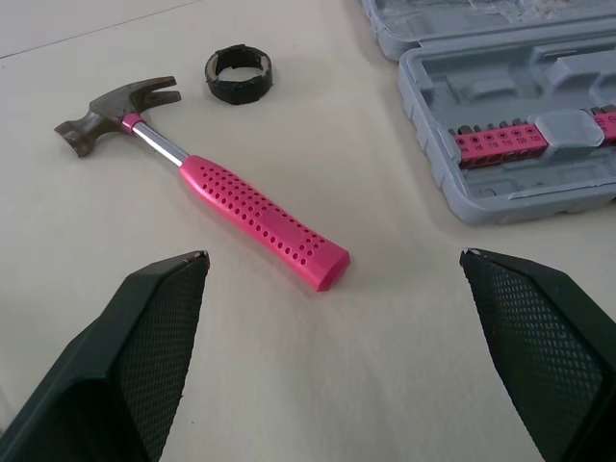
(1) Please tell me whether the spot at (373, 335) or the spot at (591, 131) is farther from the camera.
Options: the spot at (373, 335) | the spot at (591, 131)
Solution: the spot at (591, 131)
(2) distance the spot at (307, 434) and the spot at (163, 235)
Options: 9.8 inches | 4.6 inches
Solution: 4.6 inches
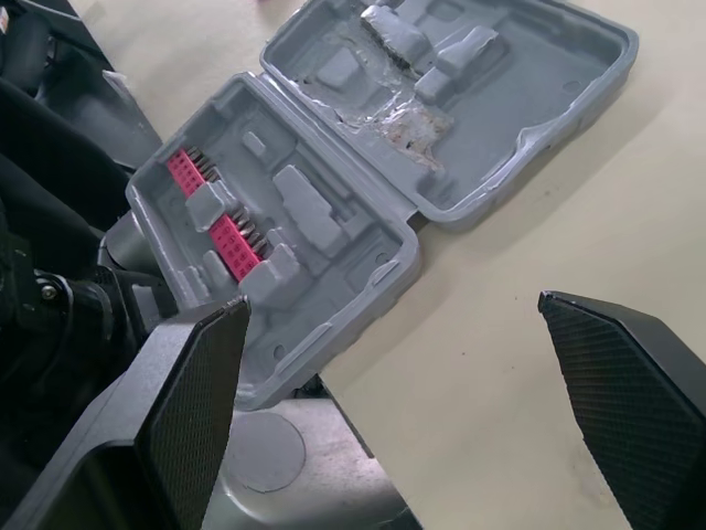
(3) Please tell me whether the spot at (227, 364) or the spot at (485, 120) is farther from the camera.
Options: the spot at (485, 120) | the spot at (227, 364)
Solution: the spot at (485, 120)
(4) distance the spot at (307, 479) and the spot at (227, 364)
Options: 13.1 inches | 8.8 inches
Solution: 8.8 inches
